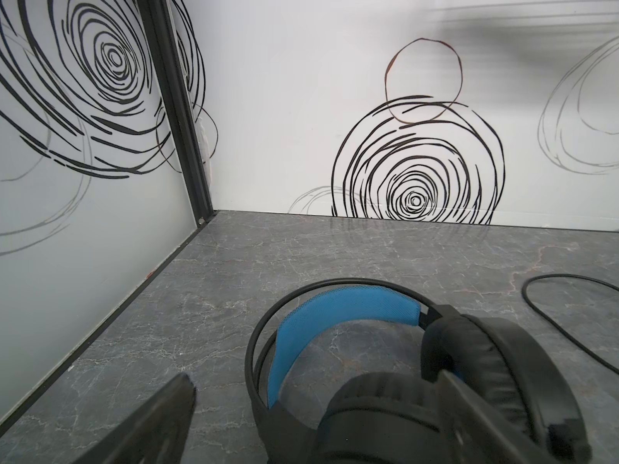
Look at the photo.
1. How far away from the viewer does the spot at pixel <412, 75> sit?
Roughly 42.1 cm.
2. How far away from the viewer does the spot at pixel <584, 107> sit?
Roughly 39.8 cm.
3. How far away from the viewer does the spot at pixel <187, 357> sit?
Roughly 25.2 cm.
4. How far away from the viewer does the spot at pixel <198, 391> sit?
Roughly 22.5 cm.
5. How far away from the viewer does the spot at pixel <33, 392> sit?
Roughly 27.8 cm.
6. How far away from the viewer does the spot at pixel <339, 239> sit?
Roughly 42.6 cm.
